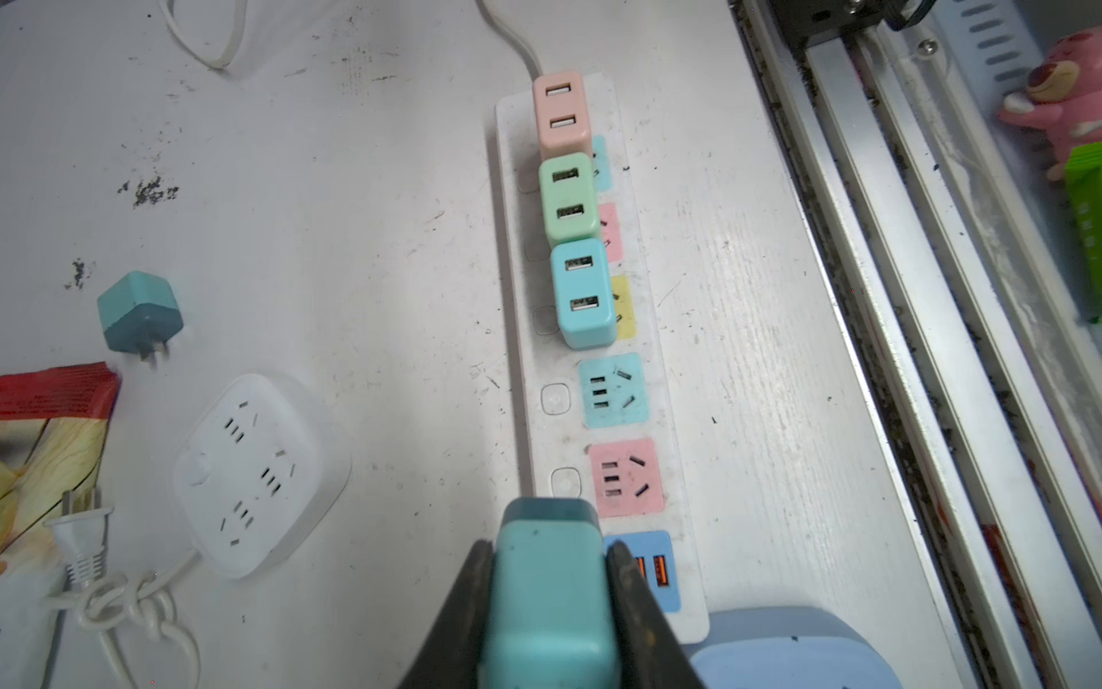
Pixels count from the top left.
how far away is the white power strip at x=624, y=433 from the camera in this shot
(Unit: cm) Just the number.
20.3

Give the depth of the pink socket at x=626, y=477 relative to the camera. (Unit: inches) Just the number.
7.8

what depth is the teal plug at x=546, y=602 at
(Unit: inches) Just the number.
3.0

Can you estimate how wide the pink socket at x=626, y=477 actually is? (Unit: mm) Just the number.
33

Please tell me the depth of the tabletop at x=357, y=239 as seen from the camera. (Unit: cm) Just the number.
29.0

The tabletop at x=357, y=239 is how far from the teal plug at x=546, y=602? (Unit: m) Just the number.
0.283

